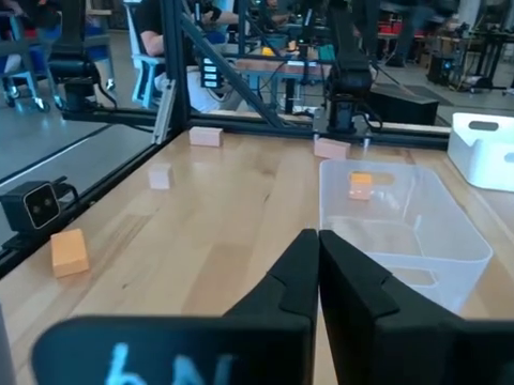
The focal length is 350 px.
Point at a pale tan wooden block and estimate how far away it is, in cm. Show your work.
Pixel: (203, 135)
Endpoints: (189, 135), (220, 138)
Size in the image = sqrt((220 - 189)^2 + (138 - 135)^2) = 31 px
Physical size ≈ 6.3 cm
Distance from the camera = focal length * physical size / size in the image = 350 * 6.3 / 31 = 71.1 cm
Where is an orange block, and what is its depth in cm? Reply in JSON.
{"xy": [67, 246], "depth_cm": 35.7}
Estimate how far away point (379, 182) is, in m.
0.450
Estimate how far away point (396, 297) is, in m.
0.064
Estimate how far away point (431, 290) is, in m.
0.280
